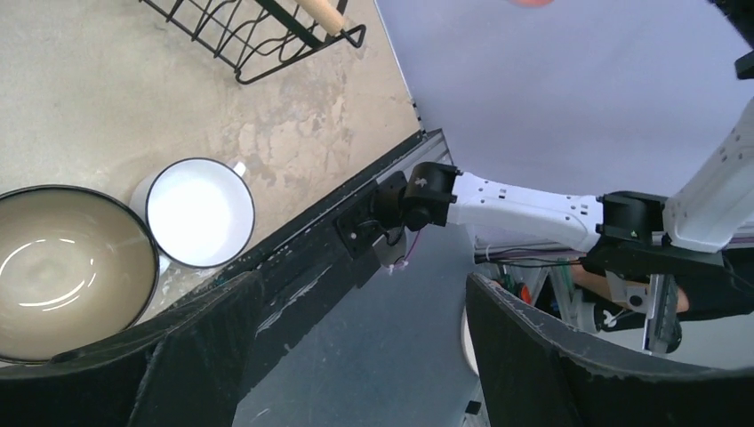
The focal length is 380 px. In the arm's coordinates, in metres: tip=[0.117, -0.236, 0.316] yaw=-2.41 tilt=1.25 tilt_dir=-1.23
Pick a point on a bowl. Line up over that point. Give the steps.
Bowl: pixel (63, 267)
Where the gripper would land: (127, 290)
Offset right in the picture ≈ -0.036 m
Offset up in the picture ≈ 0.019 m
Picture right, in the arm's axes = (cos(yaw), sin(yaw)) = (cos(-2.41), sin(-2.41)) = (-0.744, -0.668)
Picture up, in the arm's axes = (-sin(yaw), cos(yaw)) = (0.668, -0.744)
Move = offset right · picture right + offset up · picture up = -0.036 · (-0.744, -0.668) + 0.019 · (0.668, -0.744) = (0.039, 0.010) m
Goal = tip + move = (0.117, -0.236) + (0.039, 0.010) = (0.156, -0.226) m
Length of the move = √(0.039² + 0.010²) = 0.040 m
Lined up before the move (within 0.02 m)? 0.040 ≥ 0.02, so no
